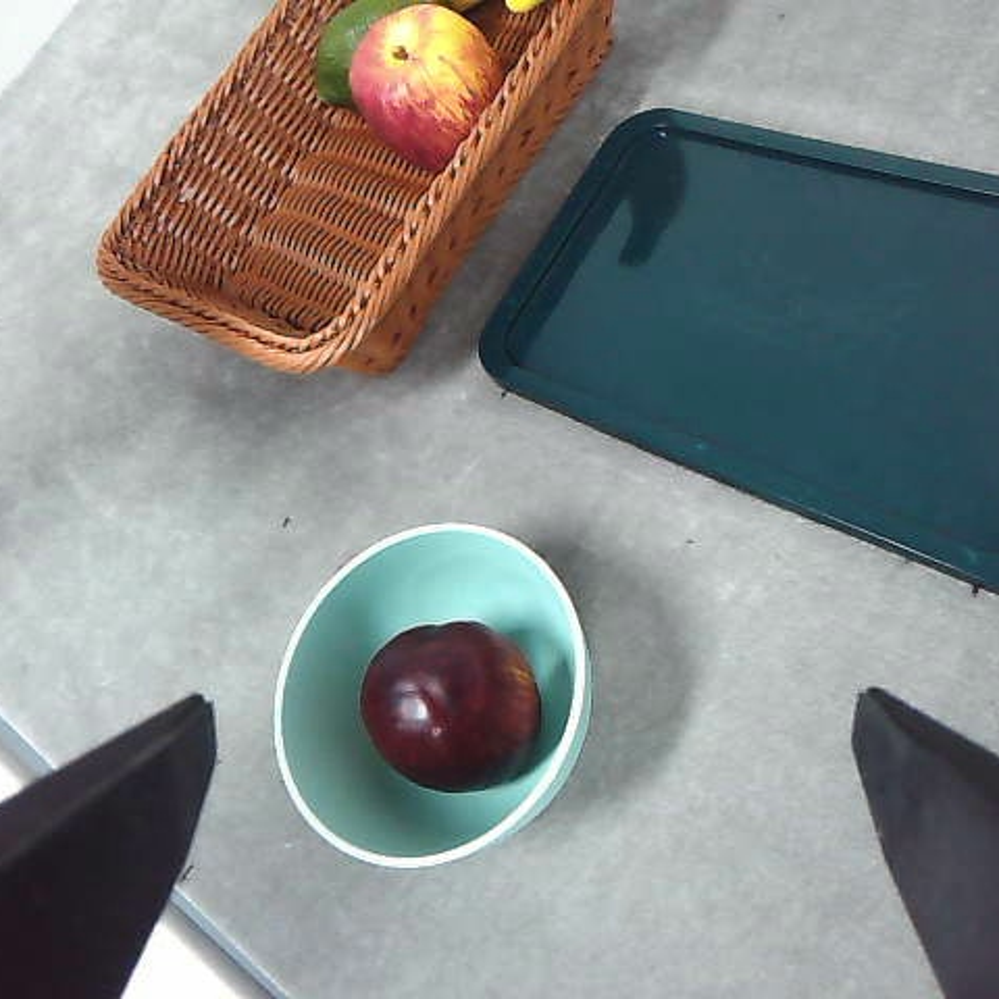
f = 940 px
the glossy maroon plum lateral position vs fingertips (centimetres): left: 2.9
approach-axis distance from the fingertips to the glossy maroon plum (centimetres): 16.5
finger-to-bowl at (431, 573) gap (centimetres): 24.1
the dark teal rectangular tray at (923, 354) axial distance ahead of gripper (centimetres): 25.7
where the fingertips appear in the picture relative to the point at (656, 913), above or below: above
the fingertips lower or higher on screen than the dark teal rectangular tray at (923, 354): lower
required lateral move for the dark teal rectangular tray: right
